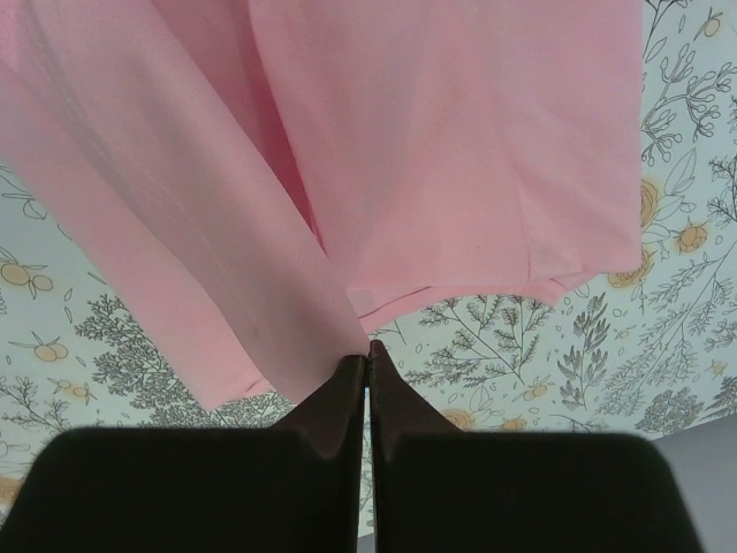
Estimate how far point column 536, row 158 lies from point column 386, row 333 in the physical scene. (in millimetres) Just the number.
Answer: 122
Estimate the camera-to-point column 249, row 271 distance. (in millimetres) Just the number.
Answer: 146
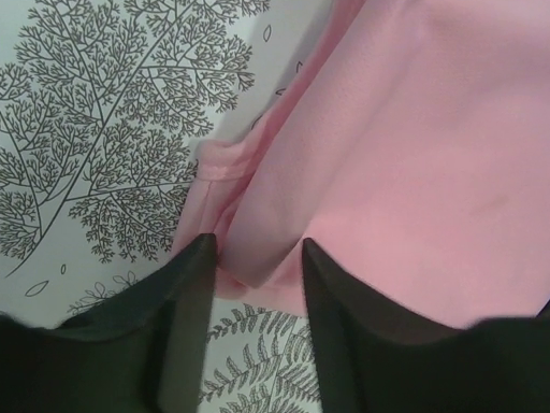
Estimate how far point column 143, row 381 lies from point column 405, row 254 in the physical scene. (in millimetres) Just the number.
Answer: 138
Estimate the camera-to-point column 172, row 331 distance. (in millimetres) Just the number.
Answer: 82
